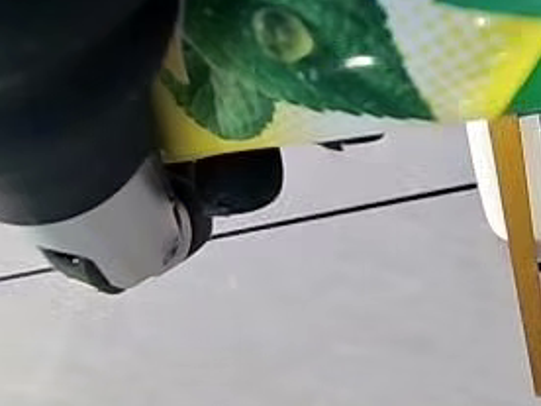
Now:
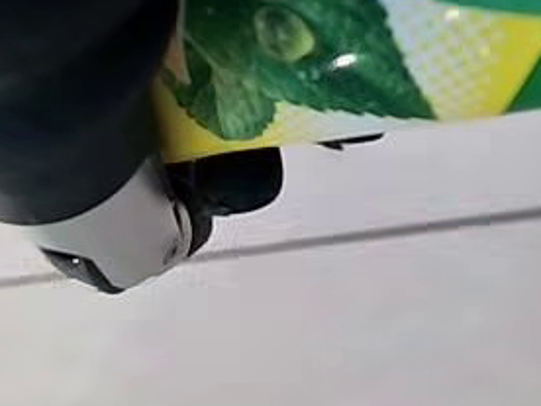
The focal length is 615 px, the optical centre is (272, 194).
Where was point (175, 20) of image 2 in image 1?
on the gripper
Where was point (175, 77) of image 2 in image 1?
on the gripper
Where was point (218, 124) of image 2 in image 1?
on the gripper
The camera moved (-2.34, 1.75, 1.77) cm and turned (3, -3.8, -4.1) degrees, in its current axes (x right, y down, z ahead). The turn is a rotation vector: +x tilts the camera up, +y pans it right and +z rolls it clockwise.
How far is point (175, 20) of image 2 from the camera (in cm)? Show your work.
Same point in image 1: it moves with the camera, so can't triangulate
Depth ≈ 7.8 cm
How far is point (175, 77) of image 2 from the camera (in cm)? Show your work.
Same point in image 1: it moves with the camera, so can't triangulate
Depth ≈ 8.4 cm
